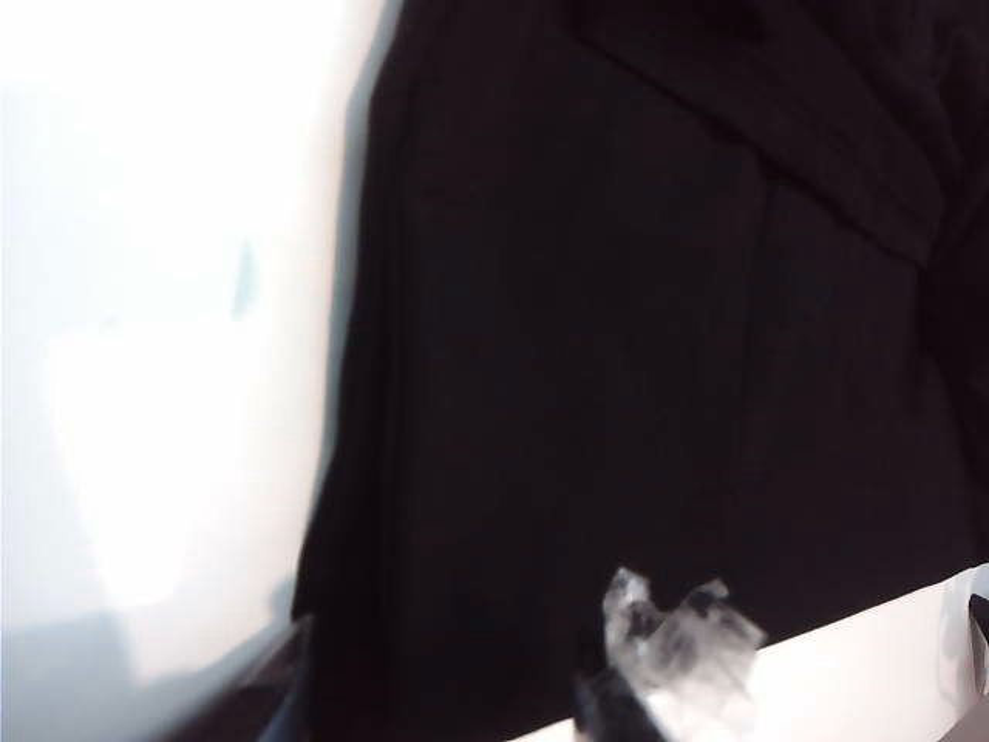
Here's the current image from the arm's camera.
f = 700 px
1. Is the black cloth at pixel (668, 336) positioned to the left or right of the gripper in this frame?
Right.
2. How far forward is the black cloth, measured from the fingertips along where the gripper points?
8.3 cm.
3. How big a vertical shift, in the end effector's frame, aims the gripper at the black cloth?
0.7 cm up.
